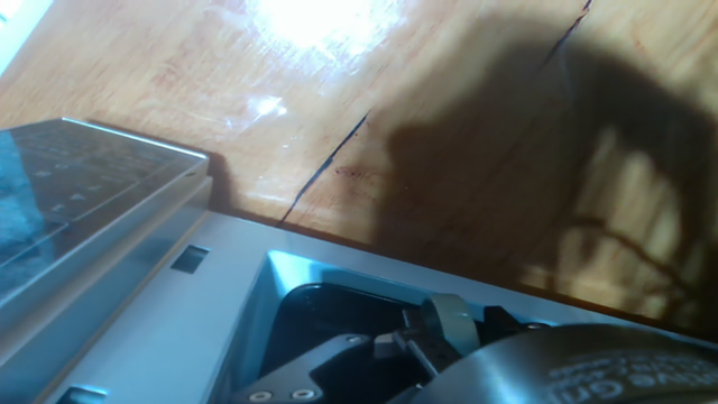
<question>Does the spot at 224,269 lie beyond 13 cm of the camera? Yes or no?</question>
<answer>Yes</answer>
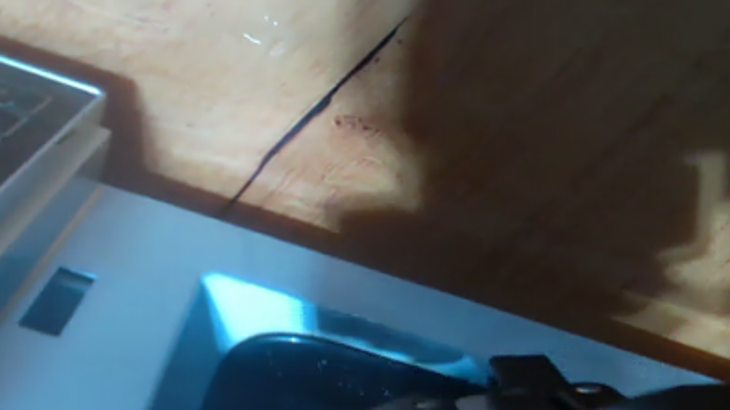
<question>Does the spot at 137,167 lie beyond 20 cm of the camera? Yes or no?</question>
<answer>Yes</answer>
